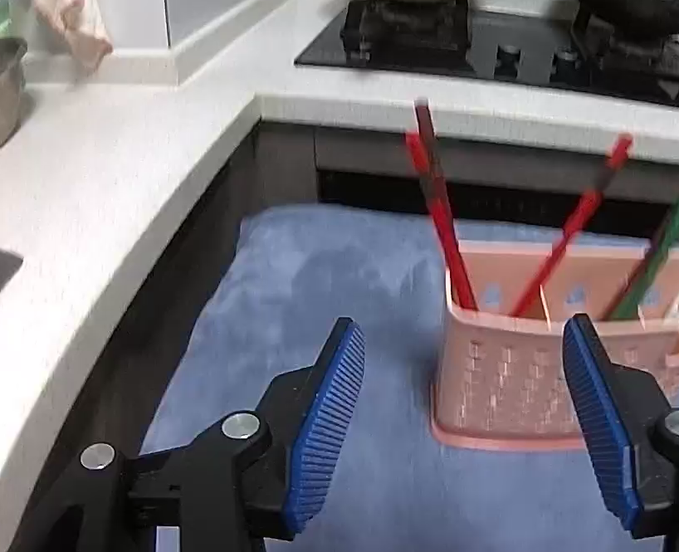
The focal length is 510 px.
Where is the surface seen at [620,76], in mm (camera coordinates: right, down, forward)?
(461, -327, 709)

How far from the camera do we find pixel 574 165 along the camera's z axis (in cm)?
65.0

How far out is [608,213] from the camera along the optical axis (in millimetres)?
694

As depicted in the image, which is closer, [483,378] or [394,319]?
[483,378]

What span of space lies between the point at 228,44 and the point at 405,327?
24.75 inches

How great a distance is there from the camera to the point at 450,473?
0.345 metres

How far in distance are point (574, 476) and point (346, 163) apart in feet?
1.759

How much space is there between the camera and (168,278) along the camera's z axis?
0.536 metres

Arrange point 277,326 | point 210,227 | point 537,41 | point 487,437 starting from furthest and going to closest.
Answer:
point 537,41 → point 210,227 → point 277,326 → point 487,437

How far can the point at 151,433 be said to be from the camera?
37.9cm

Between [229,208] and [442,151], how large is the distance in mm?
304

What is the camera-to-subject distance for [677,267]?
291 millimetres

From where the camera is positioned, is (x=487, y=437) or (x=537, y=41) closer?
(x=487, y=437)

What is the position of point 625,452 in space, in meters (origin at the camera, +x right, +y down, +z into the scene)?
(0.043, 0.030, 0.069)

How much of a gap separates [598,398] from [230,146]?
0.591m

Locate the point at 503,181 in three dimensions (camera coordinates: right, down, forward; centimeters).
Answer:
(23.3, -13.4, 69.5)

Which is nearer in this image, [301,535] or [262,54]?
[301,535]

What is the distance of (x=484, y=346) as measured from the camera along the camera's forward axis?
27.7 centimetres

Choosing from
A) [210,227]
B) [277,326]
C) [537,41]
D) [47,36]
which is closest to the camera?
[277,326]

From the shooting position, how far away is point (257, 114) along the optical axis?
0.682 meters

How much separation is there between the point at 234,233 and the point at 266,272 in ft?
0.779

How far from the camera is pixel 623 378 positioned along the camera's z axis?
0.280ft

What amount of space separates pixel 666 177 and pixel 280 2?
0.855 meters
